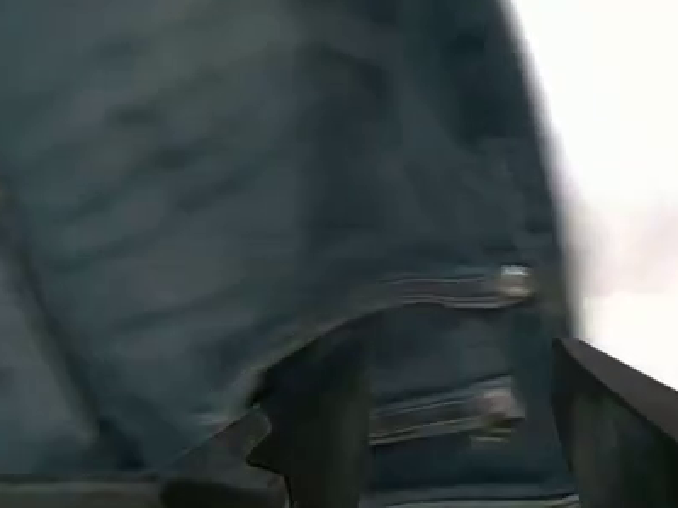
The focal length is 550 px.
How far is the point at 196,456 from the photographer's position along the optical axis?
0.214 ft

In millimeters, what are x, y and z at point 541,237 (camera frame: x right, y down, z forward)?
(72, -6, 189)

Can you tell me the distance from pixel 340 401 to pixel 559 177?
0.479 ft

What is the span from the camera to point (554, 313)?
0.612 ft

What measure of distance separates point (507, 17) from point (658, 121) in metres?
0.064

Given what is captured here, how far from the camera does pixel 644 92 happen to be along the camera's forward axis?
0.178 m

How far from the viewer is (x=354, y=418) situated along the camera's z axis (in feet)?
0.291

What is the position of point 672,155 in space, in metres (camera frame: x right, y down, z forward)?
(0.115, -0.034, 0.177)

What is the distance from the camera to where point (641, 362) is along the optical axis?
0.191 m

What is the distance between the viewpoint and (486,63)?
192 mm

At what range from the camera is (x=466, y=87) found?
194mm

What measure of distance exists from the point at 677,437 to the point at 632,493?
1.4cm

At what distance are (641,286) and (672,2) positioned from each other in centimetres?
9.7

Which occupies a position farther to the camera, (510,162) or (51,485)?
(510,162)

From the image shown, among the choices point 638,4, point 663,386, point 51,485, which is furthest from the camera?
point 638,4

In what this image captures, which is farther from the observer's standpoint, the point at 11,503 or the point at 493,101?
the point at 493,101

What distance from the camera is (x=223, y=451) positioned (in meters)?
0.065

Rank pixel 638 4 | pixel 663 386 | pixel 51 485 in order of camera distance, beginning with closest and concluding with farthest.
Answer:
pixel 51 485 < pixel 663 386 < pixel 638 4

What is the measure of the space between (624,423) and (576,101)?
147mm

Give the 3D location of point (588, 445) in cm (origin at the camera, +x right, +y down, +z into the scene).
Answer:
(3.9, 3.0, 8.2)

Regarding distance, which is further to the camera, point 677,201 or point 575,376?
point 677,201

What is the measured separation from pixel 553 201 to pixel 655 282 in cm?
4.8

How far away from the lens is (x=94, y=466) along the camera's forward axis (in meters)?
0.251
